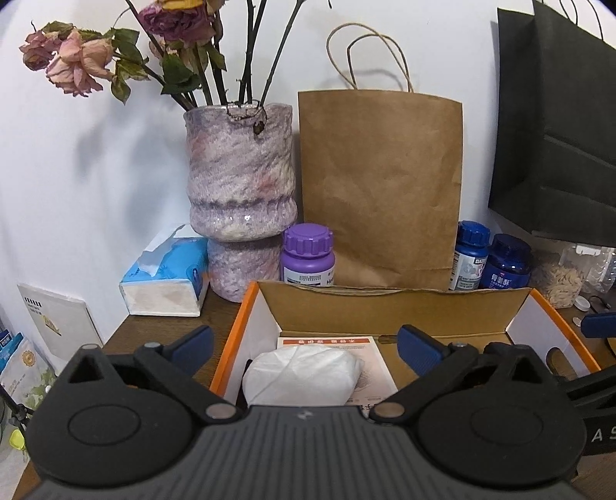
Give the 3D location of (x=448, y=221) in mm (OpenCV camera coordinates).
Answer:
(178, -44, 327)

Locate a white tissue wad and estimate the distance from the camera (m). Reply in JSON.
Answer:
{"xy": [303, 373], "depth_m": 0.196}

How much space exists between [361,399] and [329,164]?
25.5cm

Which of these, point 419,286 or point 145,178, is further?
point 145,178

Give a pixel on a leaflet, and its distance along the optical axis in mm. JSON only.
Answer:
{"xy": [369, 353], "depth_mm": 248}

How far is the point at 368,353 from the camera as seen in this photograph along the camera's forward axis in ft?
0.814

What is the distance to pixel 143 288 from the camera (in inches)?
12.01

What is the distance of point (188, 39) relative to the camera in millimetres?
172

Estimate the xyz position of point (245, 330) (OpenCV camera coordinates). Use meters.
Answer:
(-0.050, 0.060, 0.224)

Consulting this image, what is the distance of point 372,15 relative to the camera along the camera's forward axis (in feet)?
0.909

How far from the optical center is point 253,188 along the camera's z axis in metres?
0.283

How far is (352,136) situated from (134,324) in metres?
0.349

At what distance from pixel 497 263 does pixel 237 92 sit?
0.447 m

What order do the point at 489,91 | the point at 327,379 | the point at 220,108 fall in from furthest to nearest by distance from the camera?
the point at 489,91 → the point at 220,108 → the point at 327,379

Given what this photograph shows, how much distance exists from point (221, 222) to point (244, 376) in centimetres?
16.6

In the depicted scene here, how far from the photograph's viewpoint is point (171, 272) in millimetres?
315

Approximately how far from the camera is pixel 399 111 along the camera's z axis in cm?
27.9

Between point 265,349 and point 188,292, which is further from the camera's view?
point 188,292

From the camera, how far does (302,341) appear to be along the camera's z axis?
285 millimetres
